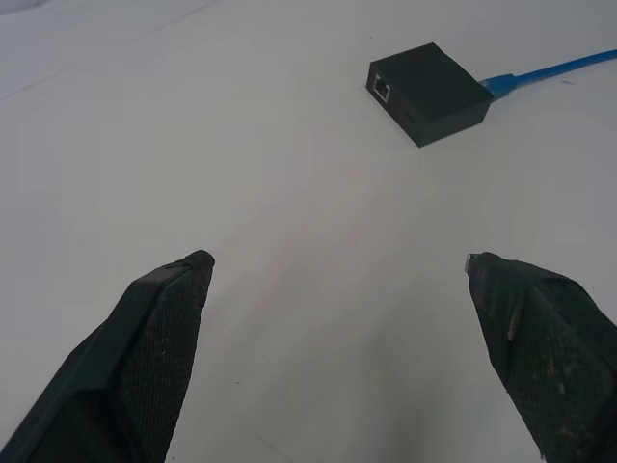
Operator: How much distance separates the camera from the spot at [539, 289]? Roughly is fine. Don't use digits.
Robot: Seven centimetres.
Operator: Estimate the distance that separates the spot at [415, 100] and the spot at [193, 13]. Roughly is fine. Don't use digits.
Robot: Eighteen centimetres.
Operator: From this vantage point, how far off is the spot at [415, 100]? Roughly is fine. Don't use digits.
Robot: Twenty centimetres.
